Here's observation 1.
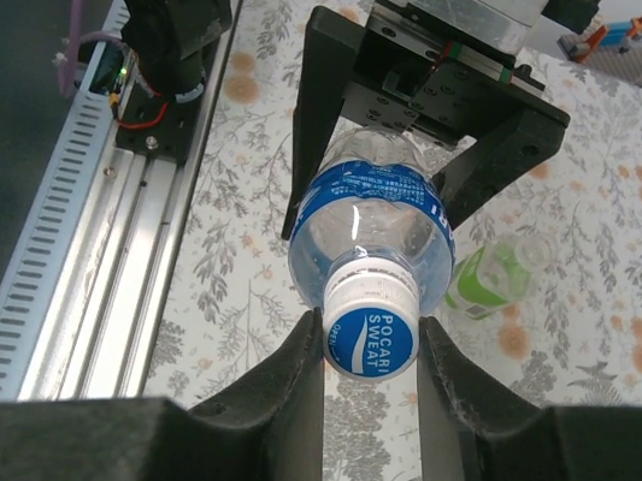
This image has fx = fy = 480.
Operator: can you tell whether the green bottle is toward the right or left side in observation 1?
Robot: right
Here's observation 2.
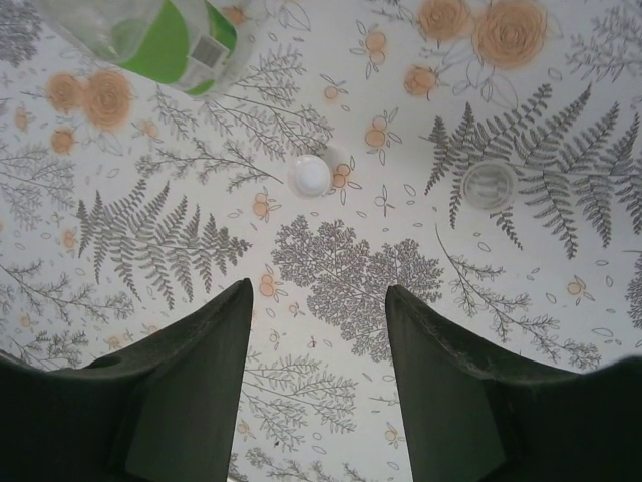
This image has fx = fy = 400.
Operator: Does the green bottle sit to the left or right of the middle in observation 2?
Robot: left
